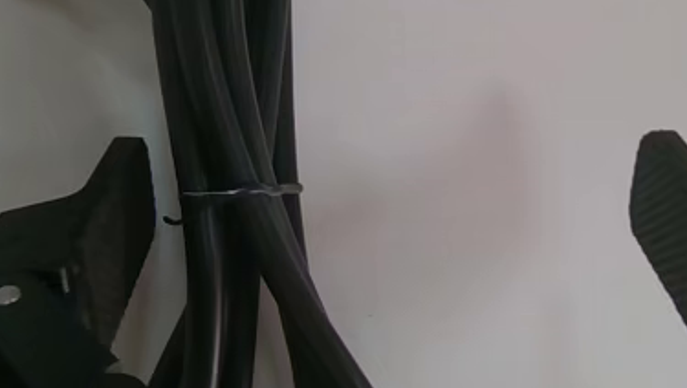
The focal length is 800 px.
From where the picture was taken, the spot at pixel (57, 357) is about 91 mm away.
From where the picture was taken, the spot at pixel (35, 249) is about 113 mm away.
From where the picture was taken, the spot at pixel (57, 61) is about 170 mm away.
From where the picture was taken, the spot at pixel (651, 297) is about 213 mm away.
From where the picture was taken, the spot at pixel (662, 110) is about 218 mm away.
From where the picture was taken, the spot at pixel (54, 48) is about 170 mm away.
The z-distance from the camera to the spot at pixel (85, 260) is 116 mm.
